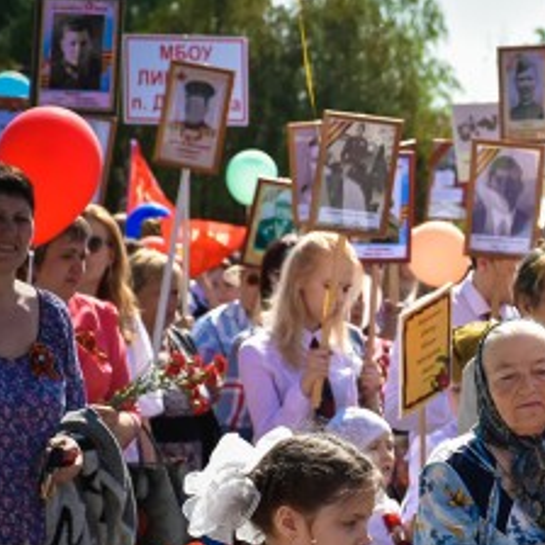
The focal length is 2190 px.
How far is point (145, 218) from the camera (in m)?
15.281
